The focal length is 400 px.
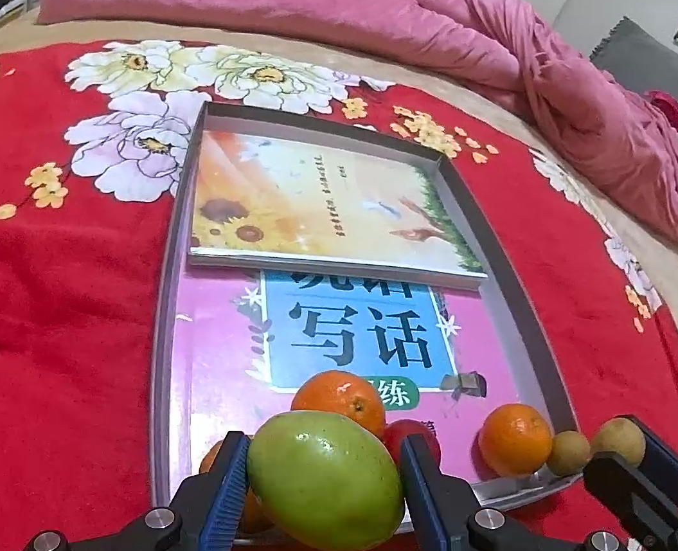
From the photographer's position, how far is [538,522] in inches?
7.06

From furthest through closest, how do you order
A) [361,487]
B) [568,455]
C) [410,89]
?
1. [410,89]
2. [568,455]
3. [361,487]

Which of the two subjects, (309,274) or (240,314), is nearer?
(240,314)

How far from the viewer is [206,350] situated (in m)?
0.184

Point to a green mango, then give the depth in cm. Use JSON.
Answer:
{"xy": [326, 481], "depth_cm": 9.1}

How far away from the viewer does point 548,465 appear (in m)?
0.181

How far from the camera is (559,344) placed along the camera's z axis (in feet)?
0.907

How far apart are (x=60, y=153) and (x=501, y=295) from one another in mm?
341

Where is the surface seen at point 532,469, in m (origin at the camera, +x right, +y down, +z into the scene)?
(0.104, 0.098, 0.174)

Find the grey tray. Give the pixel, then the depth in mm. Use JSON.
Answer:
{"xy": [531, 311], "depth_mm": 250}

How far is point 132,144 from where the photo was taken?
10.27 inches

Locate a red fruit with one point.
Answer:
(424, 436)

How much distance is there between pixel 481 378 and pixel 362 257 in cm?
10.7

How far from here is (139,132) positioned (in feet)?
0.899

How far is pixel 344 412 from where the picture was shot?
145mm

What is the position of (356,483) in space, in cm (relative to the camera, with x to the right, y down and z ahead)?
(0.5, 5.3, 9.3)

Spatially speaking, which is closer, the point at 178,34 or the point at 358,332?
the point at 358,332

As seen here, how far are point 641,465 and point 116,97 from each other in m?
0.440

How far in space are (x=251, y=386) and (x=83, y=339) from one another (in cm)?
9.0

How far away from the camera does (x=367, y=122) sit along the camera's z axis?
0.394 m
